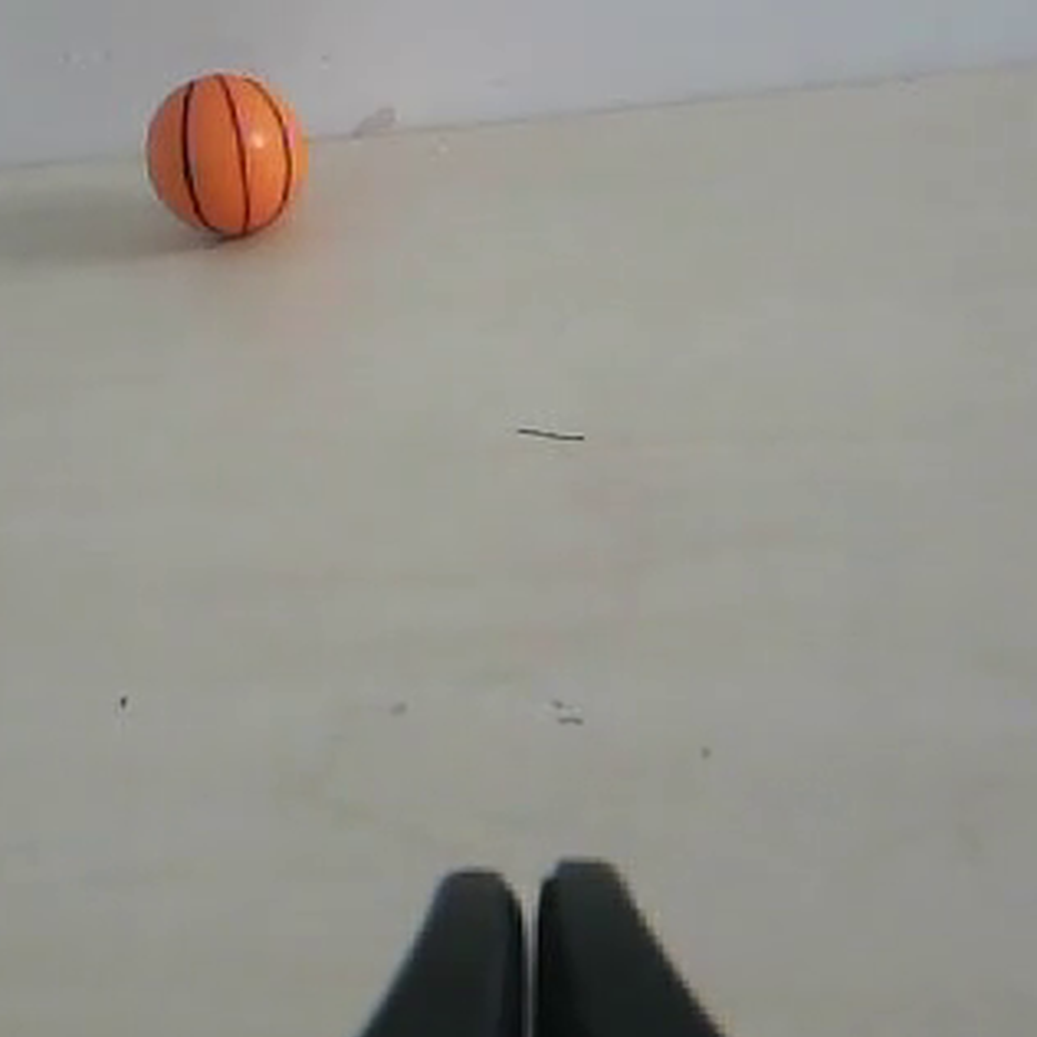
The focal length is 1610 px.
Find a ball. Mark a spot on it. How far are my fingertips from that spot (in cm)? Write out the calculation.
Where the fingertips would meet: pixel (548, 1007), depth ≈ 12.0 cm
Ball: pixel (228, 155), depth ≈ 60.8 cm
Forward = object depth − fingertip depth = 60.8 − 12.0 = 48.8 cm
Right of the fingertips ≈ -11.4 cm
Down from the fingertips ≈ -18.3 cm
Distance = √(forward² + right² + down²) = √(48.8² + (-11.4)² + (-18.3)²) = 53.4 cm
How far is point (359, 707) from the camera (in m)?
0.397
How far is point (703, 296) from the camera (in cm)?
53.6
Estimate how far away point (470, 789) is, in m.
0.368
